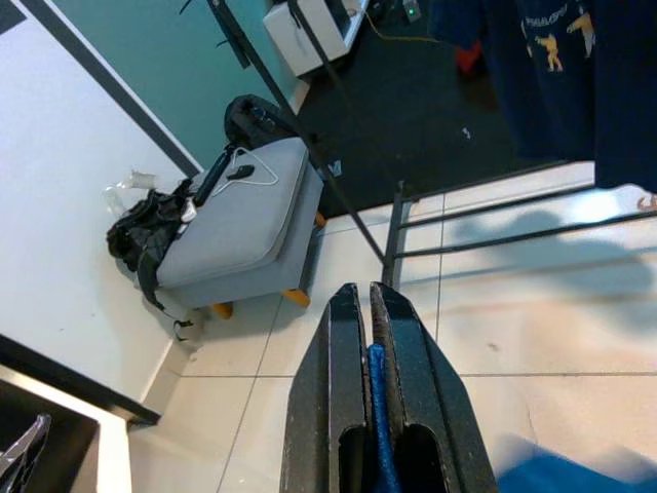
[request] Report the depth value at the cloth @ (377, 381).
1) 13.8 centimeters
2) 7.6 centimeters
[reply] 2
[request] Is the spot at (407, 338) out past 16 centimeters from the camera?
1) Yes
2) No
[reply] 2
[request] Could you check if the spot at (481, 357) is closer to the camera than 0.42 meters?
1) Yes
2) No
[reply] 2
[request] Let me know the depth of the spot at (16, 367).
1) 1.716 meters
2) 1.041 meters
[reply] 2
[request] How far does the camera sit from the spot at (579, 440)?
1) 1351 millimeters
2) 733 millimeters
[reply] 2
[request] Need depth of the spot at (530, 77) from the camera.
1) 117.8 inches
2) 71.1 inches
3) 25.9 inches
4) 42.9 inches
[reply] 3
